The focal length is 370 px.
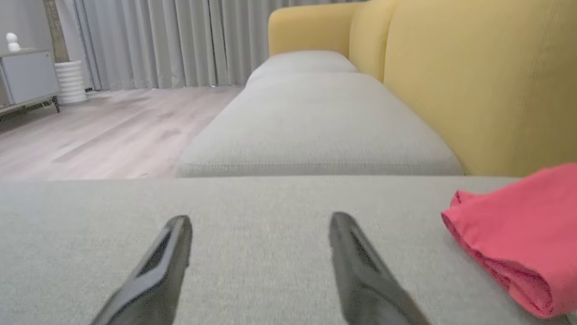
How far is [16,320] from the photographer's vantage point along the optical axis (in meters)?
0.24

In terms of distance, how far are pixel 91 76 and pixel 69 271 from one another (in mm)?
4040

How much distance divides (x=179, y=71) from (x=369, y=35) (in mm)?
2352

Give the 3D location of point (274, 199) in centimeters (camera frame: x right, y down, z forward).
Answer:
(-1.6, 4.2, 41.1)

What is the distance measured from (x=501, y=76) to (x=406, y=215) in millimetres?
389

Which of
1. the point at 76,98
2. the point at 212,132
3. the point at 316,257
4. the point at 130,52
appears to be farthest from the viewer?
the point at 130,52

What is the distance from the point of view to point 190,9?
11.459 feet

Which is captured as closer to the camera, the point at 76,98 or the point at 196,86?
the point at 76,98

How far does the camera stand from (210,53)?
3.61 metres

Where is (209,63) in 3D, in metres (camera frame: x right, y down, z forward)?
(-0.779, -0.969, 3.644)

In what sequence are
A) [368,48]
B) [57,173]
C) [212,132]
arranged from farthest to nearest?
[368,48]
[57,173]
[212,132]

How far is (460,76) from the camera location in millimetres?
782

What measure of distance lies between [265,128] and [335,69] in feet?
3.80

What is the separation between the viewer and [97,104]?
304.8cm

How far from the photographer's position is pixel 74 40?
3.53 m

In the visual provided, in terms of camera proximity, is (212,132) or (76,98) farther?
(76,98)

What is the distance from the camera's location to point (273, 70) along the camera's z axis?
1884 millimetres

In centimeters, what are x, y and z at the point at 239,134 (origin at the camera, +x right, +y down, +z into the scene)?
(-10.1, -5.7, 75.9)

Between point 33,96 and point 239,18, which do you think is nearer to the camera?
point 33,96

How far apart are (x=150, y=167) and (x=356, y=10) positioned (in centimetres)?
179.6

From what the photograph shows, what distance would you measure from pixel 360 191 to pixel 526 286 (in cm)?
21.6

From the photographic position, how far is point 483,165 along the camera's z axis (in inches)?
26.30

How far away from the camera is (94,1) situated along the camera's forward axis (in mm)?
3500
